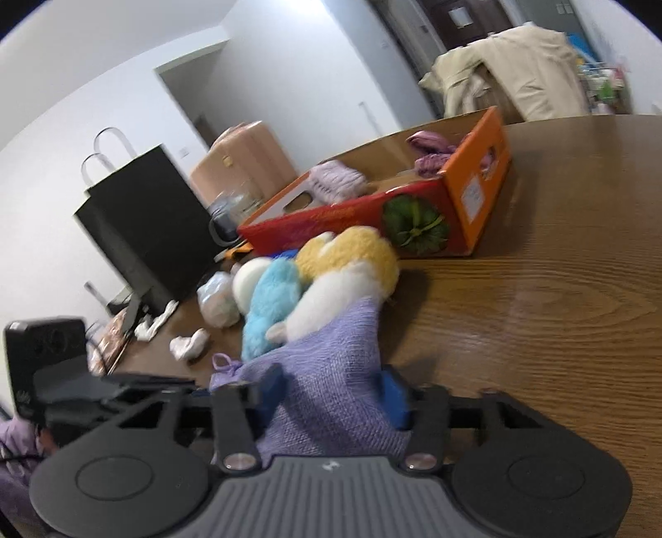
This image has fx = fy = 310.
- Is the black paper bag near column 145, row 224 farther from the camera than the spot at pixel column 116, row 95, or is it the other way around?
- The spot at pixel column 116, row 95
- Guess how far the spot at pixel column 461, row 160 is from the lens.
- 20.0cm
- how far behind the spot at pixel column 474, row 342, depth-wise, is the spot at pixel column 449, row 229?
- 4.8cm
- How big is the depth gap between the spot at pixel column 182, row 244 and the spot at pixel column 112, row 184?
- 13.4cm
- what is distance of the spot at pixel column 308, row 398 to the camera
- 13.3cm
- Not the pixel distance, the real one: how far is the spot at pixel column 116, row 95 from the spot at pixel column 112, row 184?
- 270.2cm
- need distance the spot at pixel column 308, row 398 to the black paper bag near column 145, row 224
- 60.6cm
